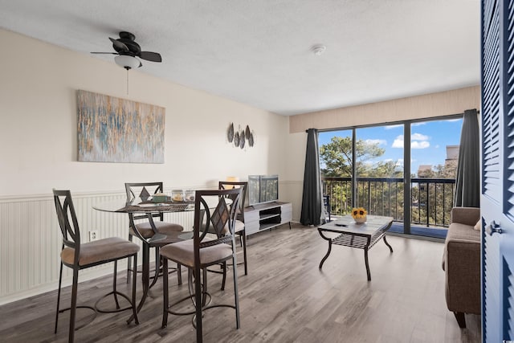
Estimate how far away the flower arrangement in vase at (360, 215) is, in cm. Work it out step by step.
Opposite edges: (359, 207), (359, 223)
Real size ~ 21.2 cm
Size in pixels = 223 - 207 = 16 px
Focal length ~ 260 px
Depth = focal length * real size / size in pixels = 260 * 21.2 / 16 = 344.5 cm
